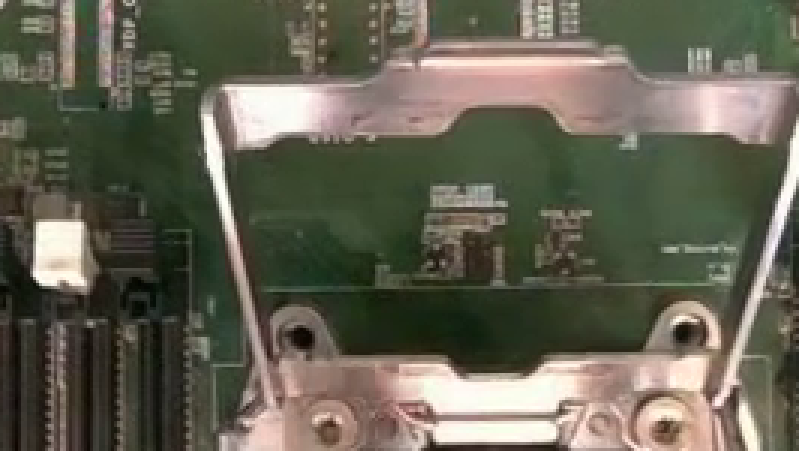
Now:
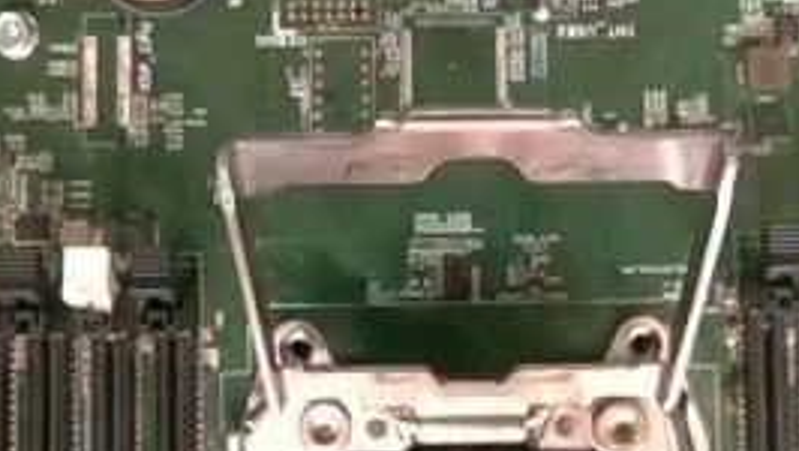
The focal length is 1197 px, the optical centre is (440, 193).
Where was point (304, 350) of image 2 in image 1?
[306, 337]
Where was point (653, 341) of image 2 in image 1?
[698, 328]
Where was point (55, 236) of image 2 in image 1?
[28, 211]
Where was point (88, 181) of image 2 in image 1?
[65, 150]
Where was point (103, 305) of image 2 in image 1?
[78, 284]
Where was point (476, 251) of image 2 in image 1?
[498, 227]
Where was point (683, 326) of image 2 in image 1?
[740, 306]
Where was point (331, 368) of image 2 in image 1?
[336, 358]
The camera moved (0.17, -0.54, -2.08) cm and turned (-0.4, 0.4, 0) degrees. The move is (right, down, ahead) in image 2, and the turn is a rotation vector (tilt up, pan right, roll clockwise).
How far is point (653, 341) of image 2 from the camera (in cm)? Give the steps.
In image 1: (698, 328)
Lens distortion: small
Without the rotation = (698, 328) rotated by (0.4, -0.4, 0) degrees = (689, 319)
Shift in x = 689 - 653 = 36 px
Pixels from centre = 689 - 440 = 249 px
Depth = (focal length * move right - pixels from centre * move ahead) / shift = (1197 * 0.17 - 249 * (-2.08)) / 36 = (203.49 - (-517.92)) / 36 = 721.41 / 36 = 20.0 cm
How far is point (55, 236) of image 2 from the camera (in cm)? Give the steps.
In image 1: (28, 211)
Lens distortion: small
Without the rotation = (28, 211) rotated by (0.4, -0.4, 0) degrees = (19, 203)
Shift in x = 19 - 55 = -36 px
Pixels from centre = 19 - 440 = -421 px
Depth = (focal length * move right - pixels from centre * move ahead) / shift = (1197 * 0.17 - (-421) * (-2.08)) / (-36) = (203.49 - 875.68) / (-36) = -672.19 / (-36) = 18.7 cm
